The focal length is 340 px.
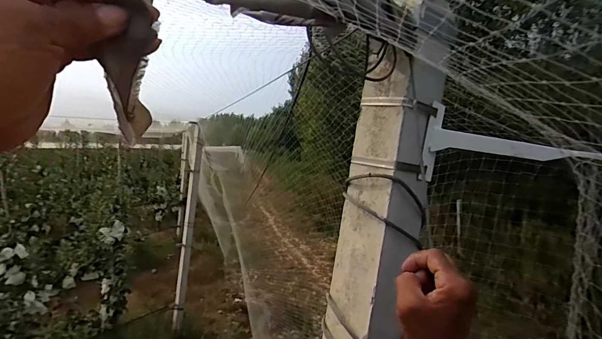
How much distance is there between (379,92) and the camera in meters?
0.51

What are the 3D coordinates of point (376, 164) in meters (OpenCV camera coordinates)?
(0.113, -0.007, 0.501)

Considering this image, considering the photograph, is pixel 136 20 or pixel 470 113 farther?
pixel 470 113

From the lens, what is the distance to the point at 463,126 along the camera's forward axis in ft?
1.95

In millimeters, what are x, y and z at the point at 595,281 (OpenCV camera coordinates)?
(251, 95, 290)

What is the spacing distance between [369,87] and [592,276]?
35.1cm

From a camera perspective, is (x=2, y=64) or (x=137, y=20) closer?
(x=2, y=64)

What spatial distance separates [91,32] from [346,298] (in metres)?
0.47

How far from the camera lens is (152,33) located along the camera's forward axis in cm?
22.7

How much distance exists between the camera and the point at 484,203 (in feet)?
1.91

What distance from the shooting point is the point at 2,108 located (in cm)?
17.6

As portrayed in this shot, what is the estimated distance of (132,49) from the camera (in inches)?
8.88

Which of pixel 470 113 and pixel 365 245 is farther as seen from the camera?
pixel 470 113

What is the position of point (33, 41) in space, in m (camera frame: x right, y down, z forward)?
(-0.142, -0.068, 0.176)

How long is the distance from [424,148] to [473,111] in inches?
5.29

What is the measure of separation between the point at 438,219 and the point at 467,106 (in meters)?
0.22

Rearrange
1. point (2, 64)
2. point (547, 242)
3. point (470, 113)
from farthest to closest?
point (470, 113), point (547, 242), point (2, 64)

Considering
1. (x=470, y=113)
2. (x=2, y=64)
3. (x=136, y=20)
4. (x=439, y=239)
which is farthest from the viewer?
(x=439, y=239)

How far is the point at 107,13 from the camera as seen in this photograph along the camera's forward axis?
21.6 cm

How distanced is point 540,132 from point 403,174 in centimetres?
21.6

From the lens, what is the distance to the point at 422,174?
1.673 feet

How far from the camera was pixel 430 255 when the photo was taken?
377mm
